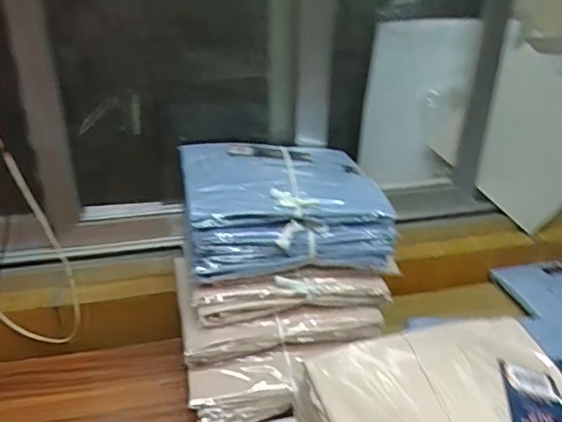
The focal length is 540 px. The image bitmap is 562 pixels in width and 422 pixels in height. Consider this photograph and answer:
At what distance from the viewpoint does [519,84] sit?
94.0 cm

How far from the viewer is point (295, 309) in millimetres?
702

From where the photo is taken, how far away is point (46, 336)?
0.783 meters

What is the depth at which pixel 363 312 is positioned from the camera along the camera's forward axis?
0.723 meters

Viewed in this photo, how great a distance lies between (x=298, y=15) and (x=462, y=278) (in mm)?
522

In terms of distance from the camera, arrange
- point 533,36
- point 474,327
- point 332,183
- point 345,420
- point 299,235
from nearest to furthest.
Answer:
point 345,420
point 474,327
point 299,235
point 332,183
point 533,36

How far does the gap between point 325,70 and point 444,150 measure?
273mm

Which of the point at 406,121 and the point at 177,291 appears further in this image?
the point at 406,121

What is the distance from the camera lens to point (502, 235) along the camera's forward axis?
102.1 cm

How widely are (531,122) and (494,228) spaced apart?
22.1 centimetres

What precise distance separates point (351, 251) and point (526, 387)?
1.008 ft

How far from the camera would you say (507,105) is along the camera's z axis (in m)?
0.958

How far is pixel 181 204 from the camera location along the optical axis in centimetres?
84.2

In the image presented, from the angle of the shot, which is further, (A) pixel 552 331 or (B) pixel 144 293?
(B) pixel 144 293

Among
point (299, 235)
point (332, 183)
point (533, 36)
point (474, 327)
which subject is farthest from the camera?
point (533, 36)

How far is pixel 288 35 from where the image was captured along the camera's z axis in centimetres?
82.7

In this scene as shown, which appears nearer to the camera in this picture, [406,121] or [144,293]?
[144,293]

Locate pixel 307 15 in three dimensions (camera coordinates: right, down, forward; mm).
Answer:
(38, -277, 770)

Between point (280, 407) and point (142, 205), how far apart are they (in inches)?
14.31

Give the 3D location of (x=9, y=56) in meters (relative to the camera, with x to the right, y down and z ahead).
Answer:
(-0.335, -0.190, 0.673)

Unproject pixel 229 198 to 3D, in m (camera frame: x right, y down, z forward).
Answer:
(-0.063, -0.015, 0.658)

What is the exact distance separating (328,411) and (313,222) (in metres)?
0.289

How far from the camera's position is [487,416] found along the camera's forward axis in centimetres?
38.3
